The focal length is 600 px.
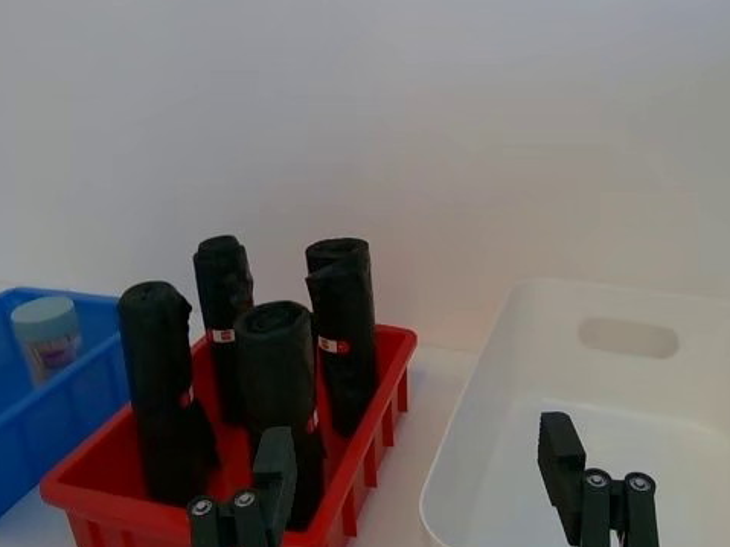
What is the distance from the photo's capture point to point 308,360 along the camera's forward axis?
1.171 feet

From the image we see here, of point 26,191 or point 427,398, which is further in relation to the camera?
point 26,191

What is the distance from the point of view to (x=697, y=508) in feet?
1.314

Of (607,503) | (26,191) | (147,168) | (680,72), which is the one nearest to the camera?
(607,503)

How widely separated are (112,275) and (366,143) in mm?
372

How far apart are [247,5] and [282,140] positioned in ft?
0.416

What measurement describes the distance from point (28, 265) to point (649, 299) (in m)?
0.720

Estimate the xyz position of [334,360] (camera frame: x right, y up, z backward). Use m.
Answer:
(-0.023, -0.066, -0.461)

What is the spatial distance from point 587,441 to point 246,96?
0.438 m

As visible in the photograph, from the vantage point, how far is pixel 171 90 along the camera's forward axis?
0.609 metres

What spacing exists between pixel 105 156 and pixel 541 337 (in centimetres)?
49.7

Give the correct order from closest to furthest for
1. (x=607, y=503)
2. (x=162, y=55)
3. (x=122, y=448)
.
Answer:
(x=607, y=503)
(x=122, y=448)
(x=162, y=55)

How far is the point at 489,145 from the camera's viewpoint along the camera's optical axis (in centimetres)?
52.3

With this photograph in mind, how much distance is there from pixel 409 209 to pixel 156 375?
0.938 ft

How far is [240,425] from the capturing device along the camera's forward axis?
51.4cm

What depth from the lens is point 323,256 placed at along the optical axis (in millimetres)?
433

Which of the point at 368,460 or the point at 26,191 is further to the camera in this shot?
the point at 26,191

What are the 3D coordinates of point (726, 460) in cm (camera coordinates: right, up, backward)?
(26.9, -14.0, -43.3)

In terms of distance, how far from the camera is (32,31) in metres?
0.633

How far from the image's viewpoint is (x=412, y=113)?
536mm

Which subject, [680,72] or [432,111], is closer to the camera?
[680,72]

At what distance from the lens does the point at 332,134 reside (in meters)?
0.570

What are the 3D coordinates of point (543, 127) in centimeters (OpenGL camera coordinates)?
(15.3, 12.5, -50.1)
